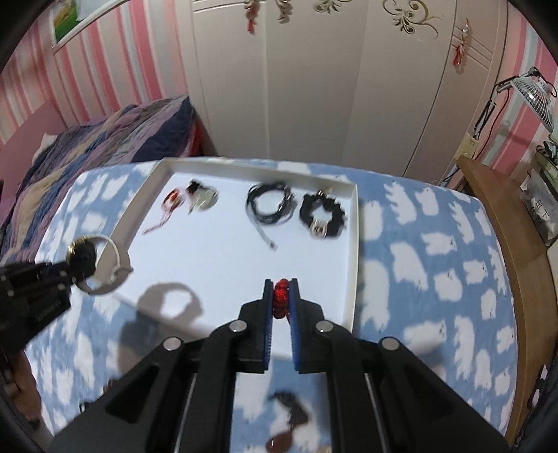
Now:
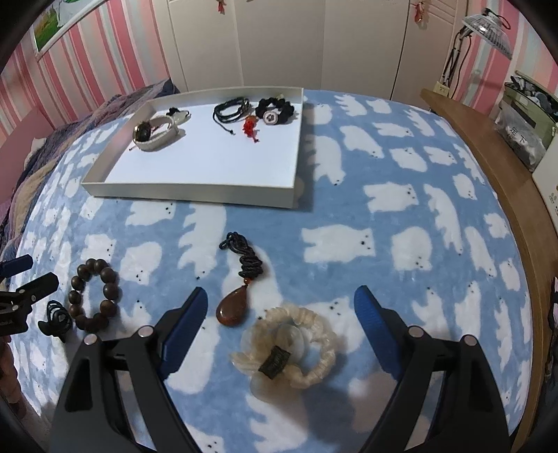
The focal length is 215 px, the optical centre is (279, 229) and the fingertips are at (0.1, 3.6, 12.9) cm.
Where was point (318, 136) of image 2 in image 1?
[368, 260]
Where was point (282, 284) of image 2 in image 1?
[321, 427]
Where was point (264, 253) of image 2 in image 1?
[310, 405]
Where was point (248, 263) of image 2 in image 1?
[296, 414]
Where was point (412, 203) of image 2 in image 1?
[441, 341]
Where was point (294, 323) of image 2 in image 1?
out of view
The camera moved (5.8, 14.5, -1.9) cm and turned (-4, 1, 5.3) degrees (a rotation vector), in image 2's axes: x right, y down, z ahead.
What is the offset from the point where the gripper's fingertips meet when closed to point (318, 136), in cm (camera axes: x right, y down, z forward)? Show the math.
Match in image 1: (368, 260)
Lens distortion: too large to triangulate
Depth ≈ 28.4 cm
Right of the camera ≈ 5.6 cm
Down from the camera ≈ -13.4 cm
From the fingertips = (right, down, depth) - fingertips = (5.6, -13.4, 28.4) - (0.1, 3.6, 12.9) = (5.5, -17.0, 15.5) cm
If I closed now, would that point be between the fingertips? no
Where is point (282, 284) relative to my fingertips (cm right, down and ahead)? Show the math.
Match in image 1: (321, 427)
Lens distortion: too large to triangulate
Depth ≈ 18.6 cm
Right of the camera = (x - centre x) × depth / focal length = (282 - 279) × 18.6 / 215 = 0.3 cm
Down from the camera = (y - centre y) × depth / focal length = (284 - 229) × 18.6 / 215 = 4.8 cm
From the fingertips = (right, down, depth) - fingertips = (0.3, 4.8, 18.6) - (0.1, 3.6, 12.9) = (0.2, 1.2, 5.7) cm
If I closed now, would that point be between the fingertips? no
